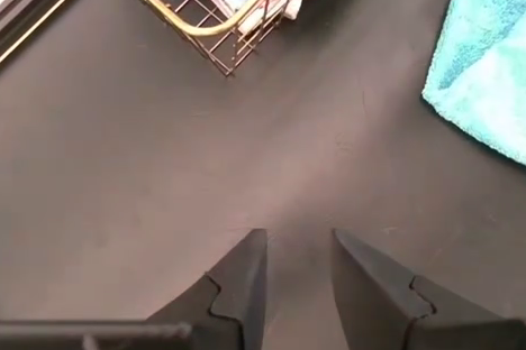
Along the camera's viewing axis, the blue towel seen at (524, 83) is 29.7 cm out.
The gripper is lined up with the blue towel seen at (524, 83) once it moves 20.2 cm to the right and 3.2 cm up.
